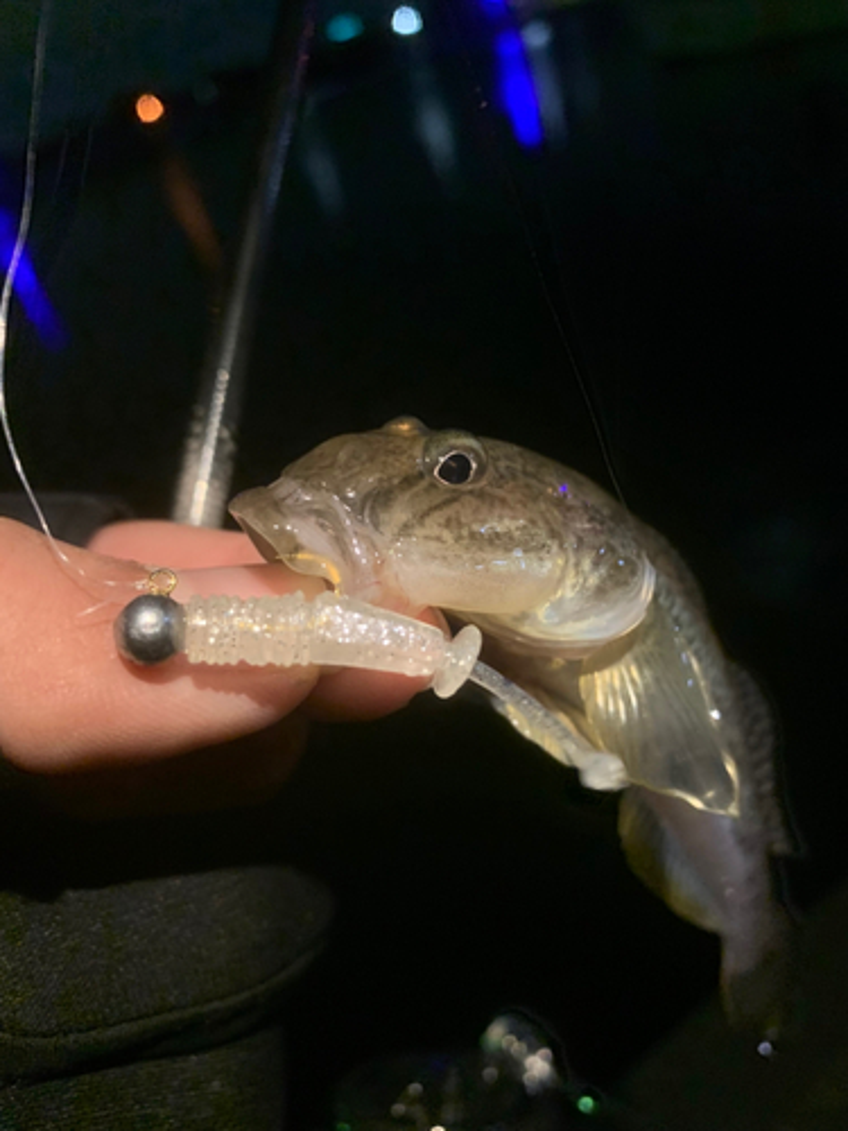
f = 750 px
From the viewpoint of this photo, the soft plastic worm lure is 6.4 centimetres away.
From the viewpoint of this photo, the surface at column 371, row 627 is 6.5 centimetres away.
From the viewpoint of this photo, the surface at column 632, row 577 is 9.3 centimetres away.
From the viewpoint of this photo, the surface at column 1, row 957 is 8.3 centimetres away.
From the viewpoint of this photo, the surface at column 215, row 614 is 6.2 centimetres away.
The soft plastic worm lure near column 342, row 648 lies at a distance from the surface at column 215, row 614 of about 1.1 centimetres.
